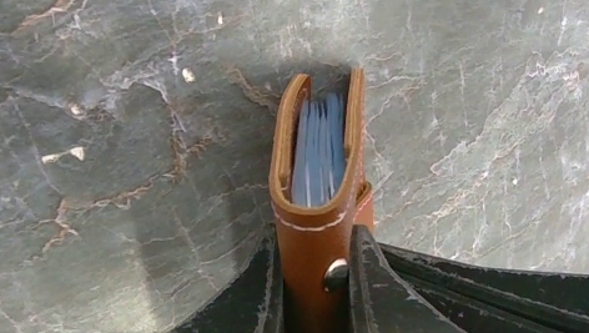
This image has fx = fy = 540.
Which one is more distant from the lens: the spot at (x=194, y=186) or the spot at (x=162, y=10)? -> spot at (x=194, y=186)
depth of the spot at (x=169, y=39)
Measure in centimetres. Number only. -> 12.8
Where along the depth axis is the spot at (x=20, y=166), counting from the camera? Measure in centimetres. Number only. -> 12.0
